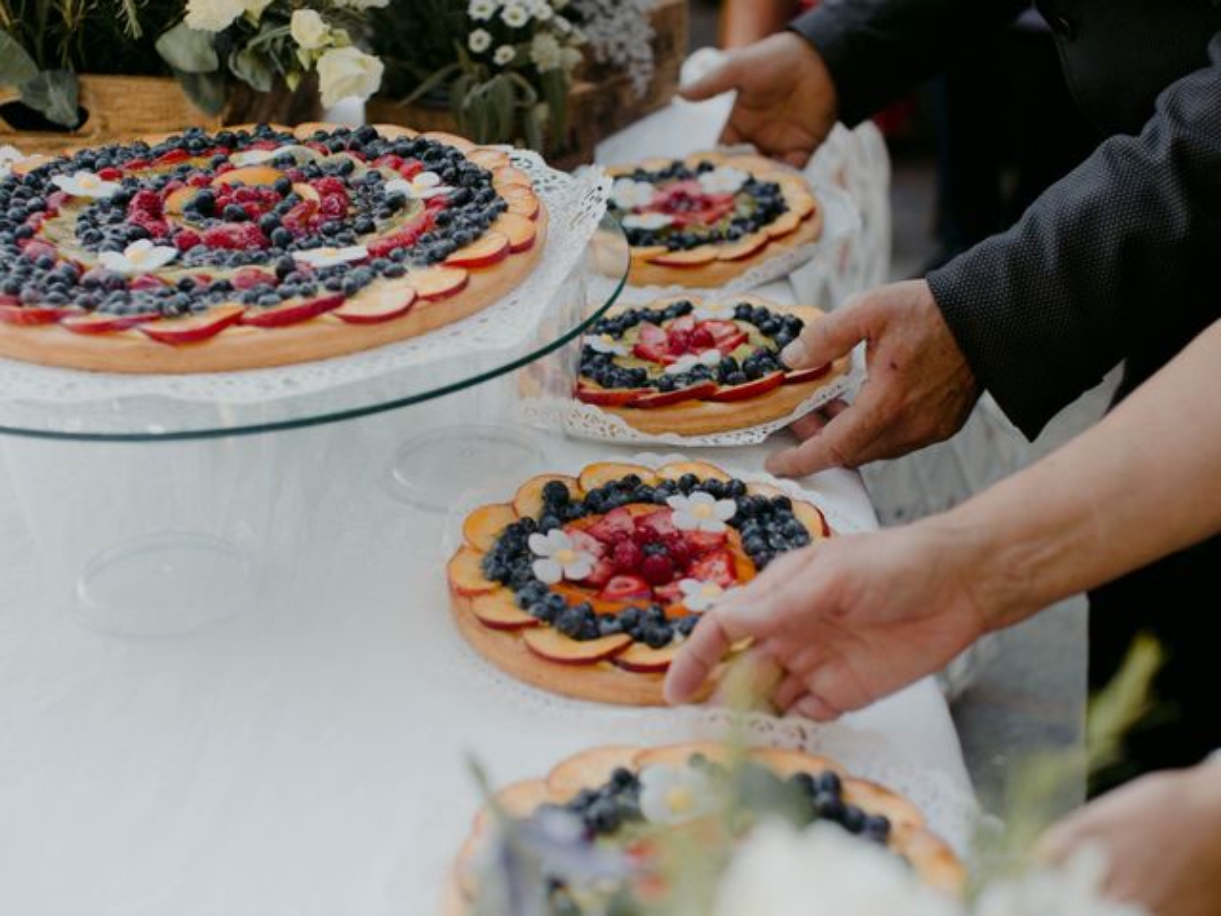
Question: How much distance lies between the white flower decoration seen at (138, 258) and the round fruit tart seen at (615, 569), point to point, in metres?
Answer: 0.36 m

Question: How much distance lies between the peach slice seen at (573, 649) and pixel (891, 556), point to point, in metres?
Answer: 0.20 m

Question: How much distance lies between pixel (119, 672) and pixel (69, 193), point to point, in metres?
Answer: 0.35 m

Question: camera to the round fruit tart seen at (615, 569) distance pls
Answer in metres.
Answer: 1.29 m

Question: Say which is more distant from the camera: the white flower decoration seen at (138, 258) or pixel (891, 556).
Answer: the white flower decoration seen at (138, 258)

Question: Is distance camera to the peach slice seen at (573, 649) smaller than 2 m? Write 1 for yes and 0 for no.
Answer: 1

